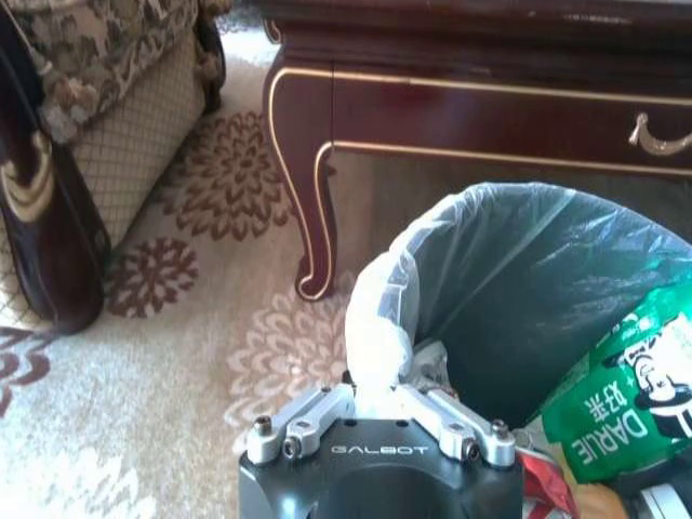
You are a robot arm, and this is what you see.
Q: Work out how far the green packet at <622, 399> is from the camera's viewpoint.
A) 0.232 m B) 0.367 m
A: A) 0.232 m
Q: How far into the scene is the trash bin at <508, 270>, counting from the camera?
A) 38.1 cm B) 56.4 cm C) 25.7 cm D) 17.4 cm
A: C) 25.7 cm
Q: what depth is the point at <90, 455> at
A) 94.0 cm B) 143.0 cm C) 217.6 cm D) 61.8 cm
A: D) 61.8 cm
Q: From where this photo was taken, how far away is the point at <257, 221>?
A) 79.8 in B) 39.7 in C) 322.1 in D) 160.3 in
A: B) 39.7 in
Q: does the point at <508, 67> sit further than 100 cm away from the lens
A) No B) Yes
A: A) No
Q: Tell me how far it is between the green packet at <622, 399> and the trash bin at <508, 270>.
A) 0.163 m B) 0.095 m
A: B) 0.095 m
